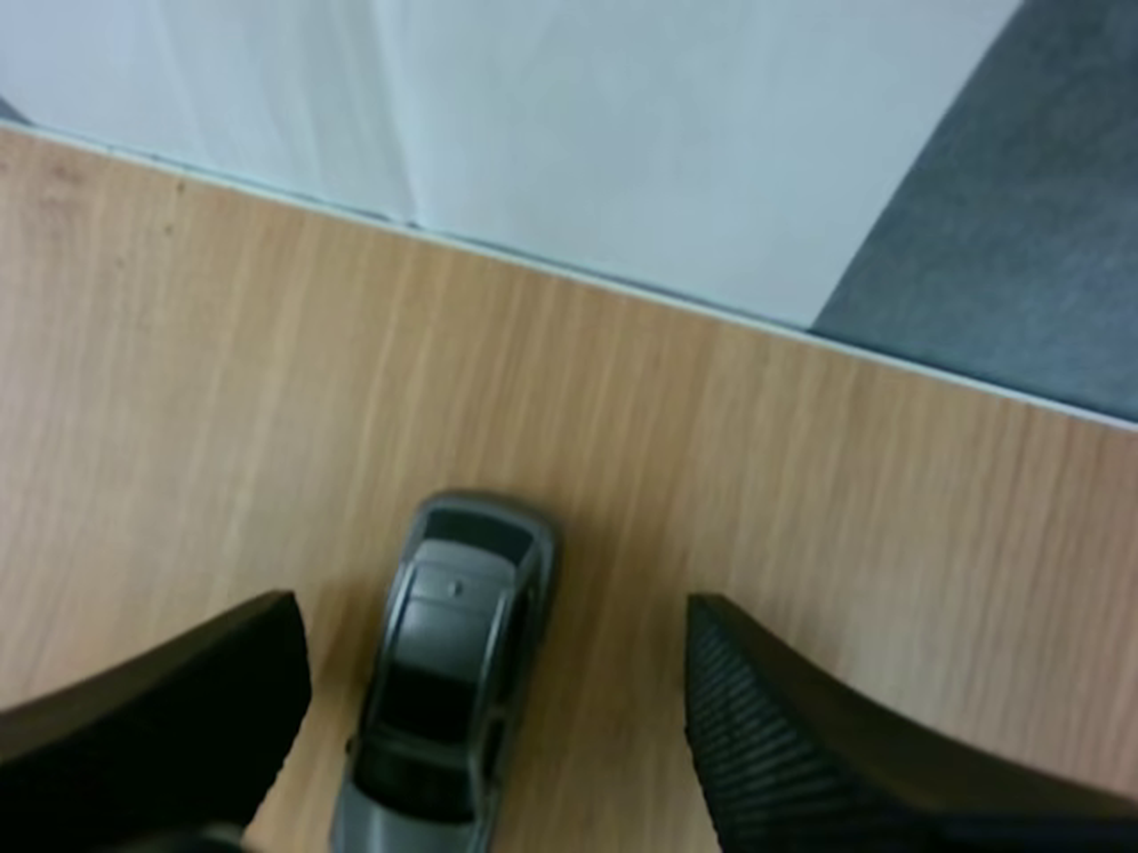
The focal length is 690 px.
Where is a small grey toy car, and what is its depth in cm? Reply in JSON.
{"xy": [445, 676], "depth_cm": 10.3}
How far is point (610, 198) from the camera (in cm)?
11.2
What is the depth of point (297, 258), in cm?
11.9
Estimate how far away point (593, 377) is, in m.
0.116
